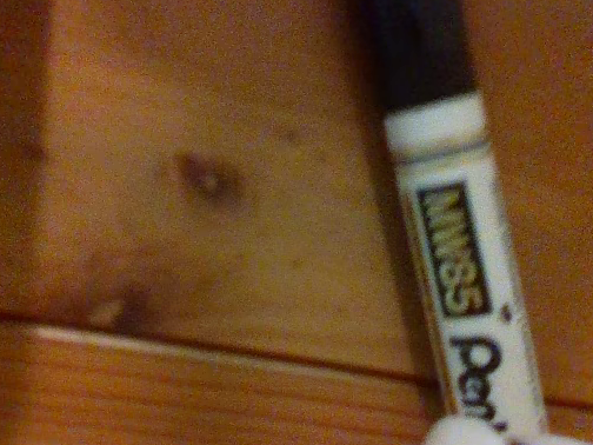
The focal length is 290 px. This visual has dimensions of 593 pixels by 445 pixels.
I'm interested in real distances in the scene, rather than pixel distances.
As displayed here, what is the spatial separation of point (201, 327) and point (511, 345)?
0.072 m

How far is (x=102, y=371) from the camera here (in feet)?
0.199

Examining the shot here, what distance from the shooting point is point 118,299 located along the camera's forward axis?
0.061 meters

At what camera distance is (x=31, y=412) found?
0.058 meters

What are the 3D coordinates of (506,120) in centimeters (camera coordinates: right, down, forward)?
(5.5, -2.6, 8.4)

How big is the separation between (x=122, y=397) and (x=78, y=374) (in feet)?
0.037

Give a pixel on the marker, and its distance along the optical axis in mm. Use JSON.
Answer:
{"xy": [461, 248], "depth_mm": 70}

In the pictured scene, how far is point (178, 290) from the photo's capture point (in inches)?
2.52

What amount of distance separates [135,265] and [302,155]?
1.81 inches

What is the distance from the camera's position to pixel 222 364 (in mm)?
66

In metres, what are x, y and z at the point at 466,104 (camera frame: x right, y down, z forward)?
(0.036, -0.025, 0.068)

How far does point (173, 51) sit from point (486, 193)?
0.076 m

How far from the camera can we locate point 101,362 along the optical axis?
6.1 cm

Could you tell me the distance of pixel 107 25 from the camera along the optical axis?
5.9 centimetres

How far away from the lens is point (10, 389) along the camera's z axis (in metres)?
0.057
